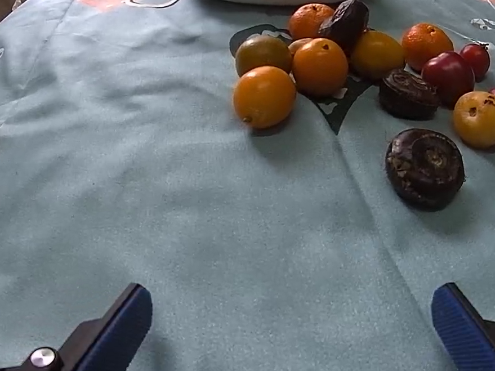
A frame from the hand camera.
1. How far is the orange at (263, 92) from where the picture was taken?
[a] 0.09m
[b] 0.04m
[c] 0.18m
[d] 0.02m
[c] 0.18m
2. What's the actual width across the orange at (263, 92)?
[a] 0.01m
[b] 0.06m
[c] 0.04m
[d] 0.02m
[c] 0.04m
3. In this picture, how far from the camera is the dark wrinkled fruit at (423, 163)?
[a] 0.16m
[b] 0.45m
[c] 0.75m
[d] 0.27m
[a] 0.16m
